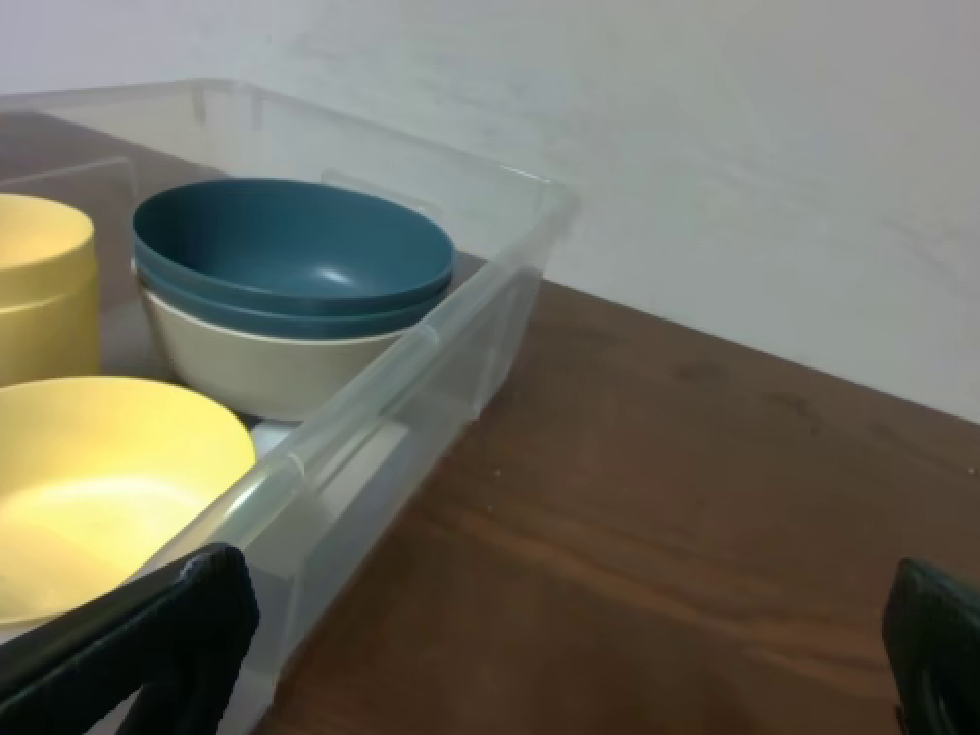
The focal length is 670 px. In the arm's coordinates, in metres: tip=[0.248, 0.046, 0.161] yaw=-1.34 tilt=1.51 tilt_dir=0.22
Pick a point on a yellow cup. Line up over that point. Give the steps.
Yellow cup: at (37, 339)
Where the gripper would land: below the picture
Gap right in the picture: about -0.202 m
Gap up in the picture: about 0.170 m
Picture right, in the arm's axes = (cos(yaw), sin(yaw)) = (cos(-1.34), sin(-1.34)) = (0.229, -0.973)
Picture up, in the arm's axes = (-sin(yaw), cos(yaw)) = (0.973, 0.229)
Move = gap right * picture right + gap up * picture up = -0.202 * (0.229, -0.973) + 0.170 * (0.973, 0.229) = (0.119, 0.235) m
New position = tip + move = (0.248, 0.046) + (0.119, 0.235) = (0.367, 0.281) m
Length of the move = sqrt(0.119^2 + 0.235^2) = 0.263 m
Lined up to begin with (within 0.02 m)? 0.263 >= 0.02, so no
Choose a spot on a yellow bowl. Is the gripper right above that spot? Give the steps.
Yellow bowl: at (68, 466)
Where the gripper would land: below the picture
Gap right in the picture: about -0.178 m
Gap up in the picture: about 0.143 m
Picture right, in the arm's axes = (cos(yaw), sin(yaw)) = (cos(-1.34), sin(-1.34)) = (0.229, -0.973)
Picture up, in the arm's axes = (-sin(yaw), cos(yaw)) = (0.973, 0.229)
Move = gap right * picture right + gap up * picture up = -0.178 * (0.229, -0.973) + 0.143 * (0.973, 0.229) = (0.098, 0.206) m
New position = tip + move = (0.248, 0.046) + (0.098, 0.206) = (0.346, 0.252) m
Length of the move = sqrt(0.098^2 + 0.206^2) = 0.228 m
Lined up (within 0.02 m)? 0.228 >= 0.02, so no
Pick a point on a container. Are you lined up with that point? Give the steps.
Container: at (96, 145)
Where the gripper would land: below the picture
Gap right in the picture: about -0.256 m
Gap up in the picture: about 0.308 m
Picture right, in the arm's axes = (cos(yaw), sin(yaw)) = (cos(-1.34), sin(-1.34)) = (0.229, -0.973)
Picture up, in the arm's axes = (-sin(yaw), cos(yaw)) = (0.973, 0.229)
Move = gap right * picture right + gap up * picture up = -0.256 * (0.229, -0.973) + 0.308 * (0.973, 0.229) = (0.241, 0.320) m
New position = tip + move = (0.248, 0.046) + (0.241, 0.320) = (0.489, 0.366) m
Length of the move = sqrt(0.241^2 + 0.320^2) = 0.401 m
Lined up (within 0.02 m)? 0.401 >= 0.02, so no
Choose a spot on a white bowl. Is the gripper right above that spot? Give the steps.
White bowl: at (272, 376)
Where the gripper would land: below the picture
Gap right in the picture: about -0.124 m
Gap up in the picture: about 0.212 m
Picture right, in the arm's axes = (cos(yaw), sin(yaw)) = (cos(-1.34), sin(-1.34)) = (0.229, -0.973)
Picture up, in the arm's axes = (-sin(yaw), cos(yaw)) = (0.973, 0.229)
Move = gap right * picture right + gap up * picture up = -0.124 * (0.229, -0.973) + 0.212 * (0.973, 0.229) = (0.178, 0.169) m
New position = tip + move = (0.248, 0.046) + (0.178, 0.169) = (0.426, 0.215) m
Length of the move = sqrt(0.178^2 + 0.169^2) = 0.245 m
Lined up (within 0.02 m)? 0.245 >= 0.02, so no
